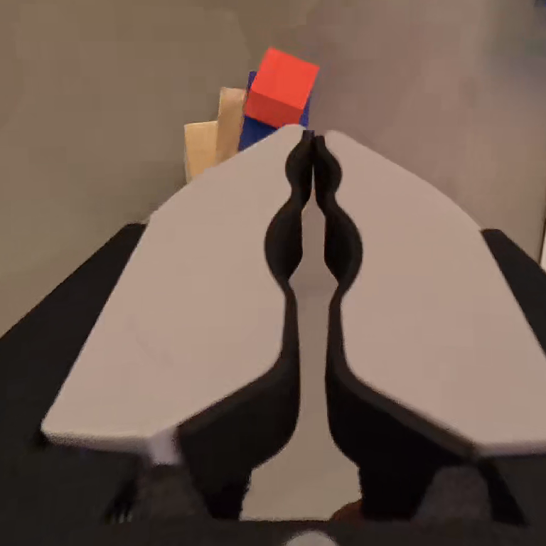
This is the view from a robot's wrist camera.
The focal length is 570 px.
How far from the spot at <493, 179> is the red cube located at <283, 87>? 8.2 in
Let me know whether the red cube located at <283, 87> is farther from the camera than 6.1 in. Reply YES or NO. YES
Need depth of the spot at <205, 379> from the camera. 3.0 in
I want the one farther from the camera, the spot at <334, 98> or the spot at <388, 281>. the spot at <334, 98>
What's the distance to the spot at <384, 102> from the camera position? 13.9 in
